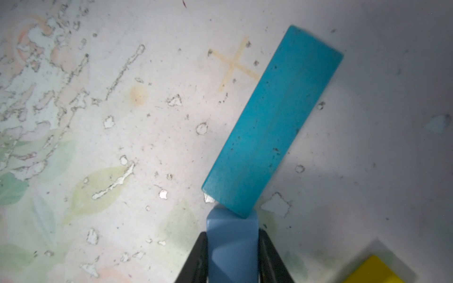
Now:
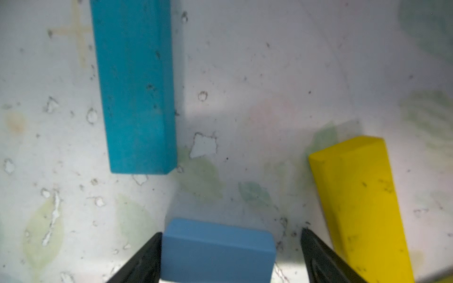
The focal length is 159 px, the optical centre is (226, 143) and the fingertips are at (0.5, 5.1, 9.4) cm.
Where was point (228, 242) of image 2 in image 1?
out of view
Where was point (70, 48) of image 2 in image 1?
[218, 71]
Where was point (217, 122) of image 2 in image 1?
[299, 194]
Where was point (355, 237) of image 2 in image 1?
out of view
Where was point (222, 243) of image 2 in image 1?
out of view
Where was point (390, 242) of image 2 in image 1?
out of view
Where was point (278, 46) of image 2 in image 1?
[381, 170]
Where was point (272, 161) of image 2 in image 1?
[325, 251]
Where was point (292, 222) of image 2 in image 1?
out of view
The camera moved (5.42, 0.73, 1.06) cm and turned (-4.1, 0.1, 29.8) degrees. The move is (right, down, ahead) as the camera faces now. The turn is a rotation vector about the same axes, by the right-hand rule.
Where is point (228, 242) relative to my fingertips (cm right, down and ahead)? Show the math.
Same point in image 1: out of view, so can't triangulate
Estimated depth ≈ 8.2 cm
Right of the camera ≈ 0.1 cm
Down from the camera ≈ 4.7 cm
From the fingertips = (right, down, depth) − fingertips = (0.1, 4.7, 8.2) − (0.5, 5.1, 9.4) = (-0.4, -0.4, -1.2) cm
Between the fingers? yes
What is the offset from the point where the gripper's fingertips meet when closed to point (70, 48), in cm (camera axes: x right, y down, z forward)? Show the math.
Same point in image 1: (218, 71)
Lens distortion: small
Without the rotation = (218, 71) rotated by (4.1, -0.1, -29.8) degrees = (179, 72)
Disparity in x = 179 − 70 = 109 px
Pixels from centre = 179 − 226 = -47 px
Depth = (focal length × move right − pixels from centre × move ahead) ÷ disparity = (159 × 5.42 − (-47) × 1.06) ÷ 109 = (861.78 − (-49.82)) ÷ 109 = 911.6 ÷ 109 = 8.4 cm
Right of the camera ≈ -8.2 cm
Down from the camera ≈ -4.7 cm
From the fingertips = (right, down, depth) − fingertips = (-8.2, -4.7, 8.4) − (0.5, 5.1, 9.4) = (-8.7, -9.8, -1.0) cm
Between the fingers? no
